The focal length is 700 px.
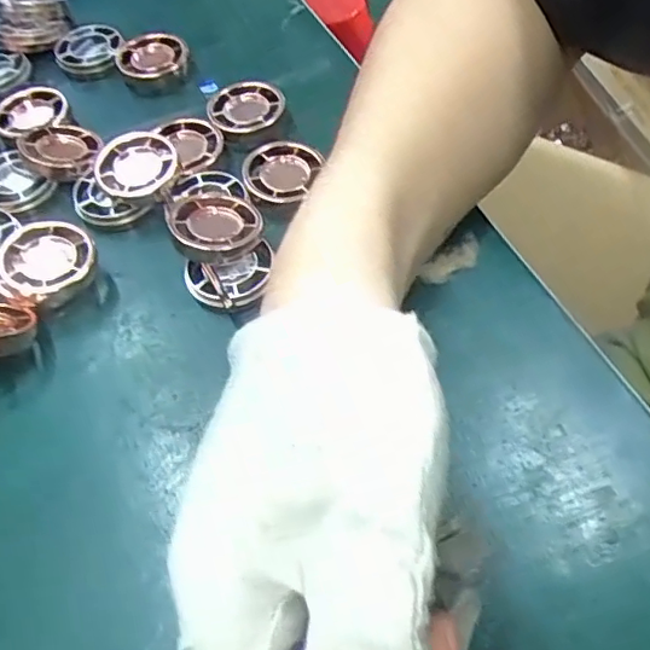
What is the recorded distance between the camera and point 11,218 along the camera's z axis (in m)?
0.323

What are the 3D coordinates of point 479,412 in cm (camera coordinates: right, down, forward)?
(5.8, 3.3, 26.0)

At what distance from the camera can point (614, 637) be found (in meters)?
0.214

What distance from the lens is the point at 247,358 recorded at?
7.35 inches

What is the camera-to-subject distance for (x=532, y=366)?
268 millimetres

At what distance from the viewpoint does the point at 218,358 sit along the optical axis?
27.7 cm

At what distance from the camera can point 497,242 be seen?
305 millimetres

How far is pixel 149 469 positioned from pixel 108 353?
0.058m

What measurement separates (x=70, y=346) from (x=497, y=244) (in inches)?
7.40

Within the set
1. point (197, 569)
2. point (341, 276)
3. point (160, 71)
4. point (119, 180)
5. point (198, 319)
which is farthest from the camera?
point (160, 71)

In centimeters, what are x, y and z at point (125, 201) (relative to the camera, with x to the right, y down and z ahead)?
(-9.1, -5.6, 31.6)

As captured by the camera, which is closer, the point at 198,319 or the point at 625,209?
the point at 198,319

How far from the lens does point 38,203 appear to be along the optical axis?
33.1cm

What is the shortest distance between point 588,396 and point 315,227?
12.5cm

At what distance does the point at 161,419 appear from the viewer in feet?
0.877

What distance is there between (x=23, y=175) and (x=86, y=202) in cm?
4.7

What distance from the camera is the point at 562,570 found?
225 mm

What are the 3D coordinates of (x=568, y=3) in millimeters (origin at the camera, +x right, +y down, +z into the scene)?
(102, -134, 290)

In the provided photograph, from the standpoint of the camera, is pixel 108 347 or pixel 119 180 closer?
pixel 108 347

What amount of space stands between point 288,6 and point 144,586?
348mm

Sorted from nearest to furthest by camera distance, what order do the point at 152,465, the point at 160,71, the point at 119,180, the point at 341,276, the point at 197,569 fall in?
the point at 197,569
the point at 341,276
the point at 152,465
the point at 119,180
the point at 160,71

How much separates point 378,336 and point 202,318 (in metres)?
0.124

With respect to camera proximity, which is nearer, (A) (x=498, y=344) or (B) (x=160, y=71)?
(A) (x=498, y=344)
